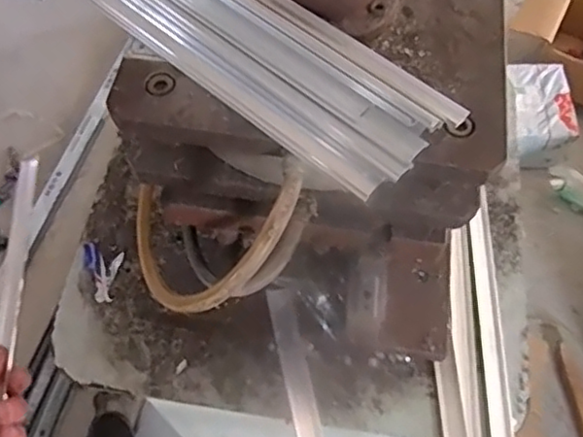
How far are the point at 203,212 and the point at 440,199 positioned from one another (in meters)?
0.158

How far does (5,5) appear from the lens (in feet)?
6.154

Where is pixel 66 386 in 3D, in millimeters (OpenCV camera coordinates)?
(-464, 345, 1333)

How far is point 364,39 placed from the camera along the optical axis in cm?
36.6

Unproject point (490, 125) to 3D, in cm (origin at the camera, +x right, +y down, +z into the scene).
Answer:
(10.9, -5.1, 34.6)

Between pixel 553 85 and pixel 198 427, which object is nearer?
pixel 198 427

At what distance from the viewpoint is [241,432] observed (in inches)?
42.26

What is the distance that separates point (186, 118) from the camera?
1.142ft

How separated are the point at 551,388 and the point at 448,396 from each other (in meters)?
0.984

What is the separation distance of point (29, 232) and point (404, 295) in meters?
1.250

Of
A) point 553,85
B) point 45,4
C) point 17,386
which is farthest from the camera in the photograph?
point 45,4

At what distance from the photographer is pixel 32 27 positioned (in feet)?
6.156

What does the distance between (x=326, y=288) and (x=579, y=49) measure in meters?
1.598

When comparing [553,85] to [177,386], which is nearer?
[177,386]

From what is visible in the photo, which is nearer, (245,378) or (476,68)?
(476,68)

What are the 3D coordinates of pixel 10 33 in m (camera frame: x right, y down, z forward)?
(-0.857, -0.563, 1.866)

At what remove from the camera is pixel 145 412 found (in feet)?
4.440

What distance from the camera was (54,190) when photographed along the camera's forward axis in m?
1.571

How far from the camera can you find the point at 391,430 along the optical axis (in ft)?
1.777

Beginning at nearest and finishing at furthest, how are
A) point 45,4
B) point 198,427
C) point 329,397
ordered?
point 329,397, point 198,427, point 45,4

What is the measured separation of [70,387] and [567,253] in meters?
1.213

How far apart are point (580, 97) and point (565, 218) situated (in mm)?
313

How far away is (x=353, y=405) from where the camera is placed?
1.797 ft
